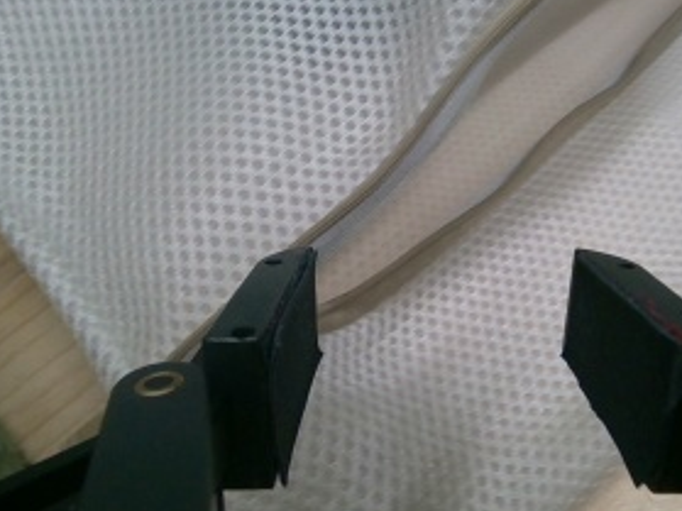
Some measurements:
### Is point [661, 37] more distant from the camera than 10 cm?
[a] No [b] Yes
b

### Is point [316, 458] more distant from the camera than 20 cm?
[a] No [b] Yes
a

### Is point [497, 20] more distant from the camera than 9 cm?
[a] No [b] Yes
b

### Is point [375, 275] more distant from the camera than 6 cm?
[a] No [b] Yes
b

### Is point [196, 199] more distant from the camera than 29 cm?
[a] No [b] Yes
a

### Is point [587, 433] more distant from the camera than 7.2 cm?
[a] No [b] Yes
b

